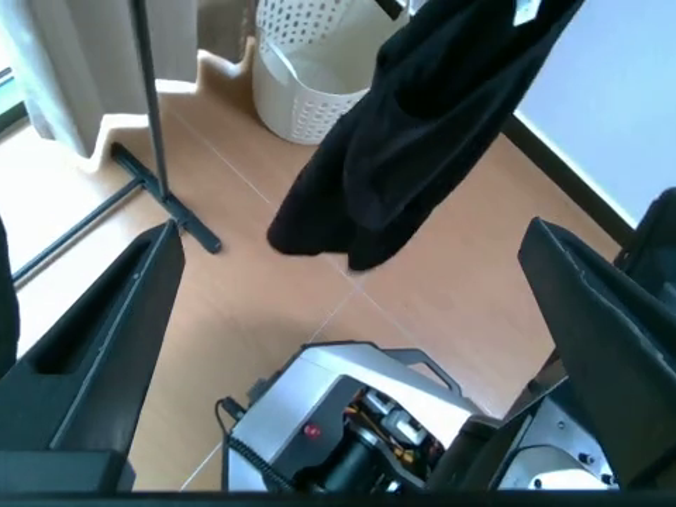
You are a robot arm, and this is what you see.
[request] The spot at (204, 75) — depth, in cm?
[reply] 140.9 cm.
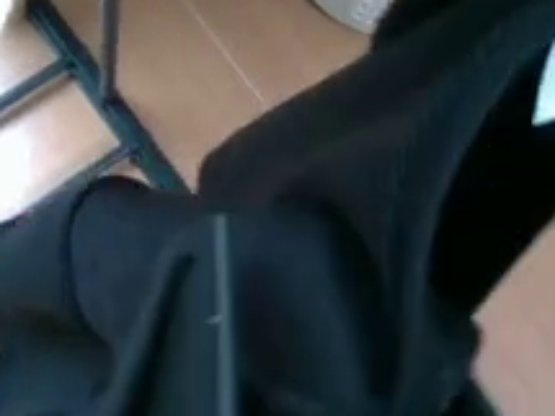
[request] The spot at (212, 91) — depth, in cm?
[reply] 136.3 cm.
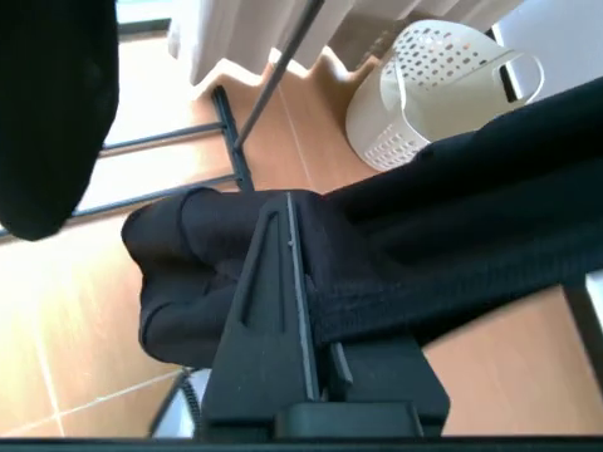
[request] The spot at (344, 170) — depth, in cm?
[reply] 136.2 cm.
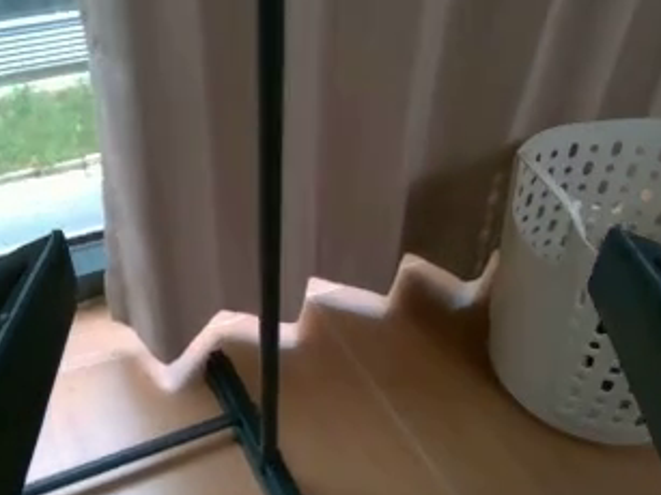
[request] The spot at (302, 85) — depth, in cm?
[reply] 95.9 cm.
